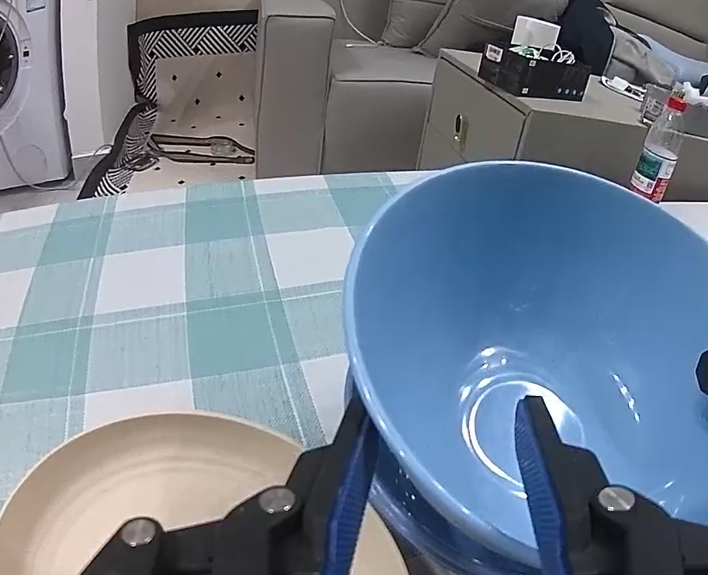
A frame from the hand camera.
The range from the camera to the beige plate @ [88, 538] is 19.3 centimetres.
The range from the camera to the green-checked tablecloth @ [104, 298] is 34.4 centimetres.
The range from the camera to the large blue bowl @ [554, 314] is 20.2 centimetres.
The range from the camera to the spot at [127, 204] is 44.7 centimetres.
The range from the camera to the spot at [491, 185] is 18.6 centimetres.
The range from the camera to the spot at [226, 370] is 30.3 centimetres.
